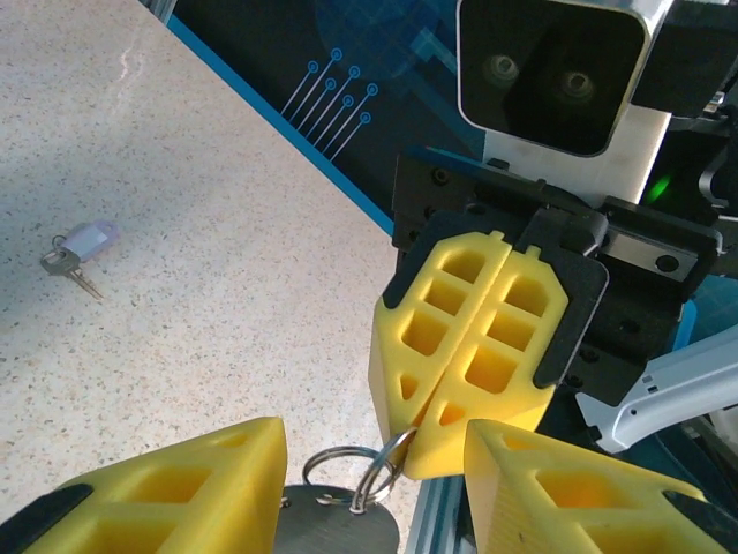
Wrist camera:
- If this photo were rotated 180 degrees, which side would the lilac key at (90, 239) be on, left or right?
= right
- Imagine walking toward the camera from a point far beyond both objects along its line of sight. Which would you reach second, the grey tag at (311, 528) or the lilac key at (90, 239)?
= the grey tag
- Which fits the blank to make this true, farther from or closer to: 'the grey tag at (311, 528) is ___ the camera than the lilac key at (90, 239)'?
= closer to
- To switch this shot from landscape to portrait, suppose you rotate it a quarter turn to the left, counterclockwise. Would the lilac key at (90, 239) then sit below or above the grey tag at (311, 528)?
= below
